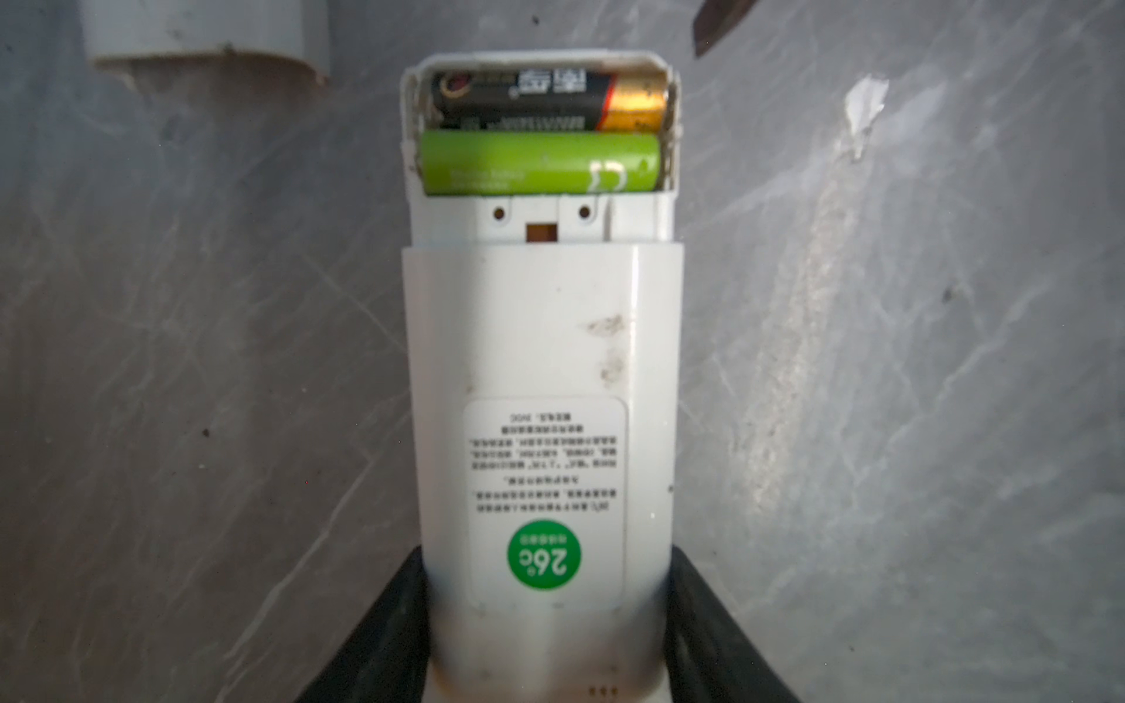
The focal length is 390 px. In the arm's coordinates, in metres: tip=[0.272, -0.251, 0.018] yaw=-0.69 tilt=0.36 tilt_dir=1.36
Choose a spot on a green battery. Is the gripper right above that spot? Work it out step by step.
Green battery: pixel (470, 162)
Going straight down, the gripper lands at: (545, 572)
Error right in the image ≈ -0.011 m
Error up in the image ≈ 0.084 m
Image right, in the arm's axes = (cos(yaw), sin(yaw)) = (cos(-0.69), sin(-0.69)) = (0.771, -0.637)
Image up, in the arm's axes = (-sin(yaw), cos(yaw)) = (0.637, 0.771)
Move = error right * image right + error up * image up = -0.011 * (0.771, -0.637) + 0.084 * (0.637, 0.771) = (0.045, 0.072) m
New position = tip + move = (0.272, -0.251) + (0.045, 0.072) = (0.317, -0.179) m
Length of the move = sqrt(0.045^2 + 0.072^2) = 0.085 m
Lined up (within 0.02 m)? 0.085 >= 0.02, so no
